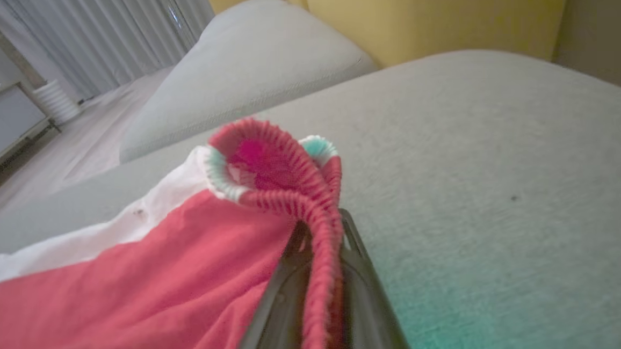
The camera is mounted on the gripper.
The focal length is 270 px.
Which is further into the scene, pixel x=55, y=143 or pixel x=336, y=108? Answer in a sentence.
Pixel x=55, y=143 is more distant.
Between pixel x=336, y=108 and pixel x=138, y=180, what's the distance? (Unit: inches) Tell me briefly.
About 8.5 inches.
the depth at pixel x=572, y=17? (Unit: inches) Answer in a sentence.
The depth is 17.5 inches.
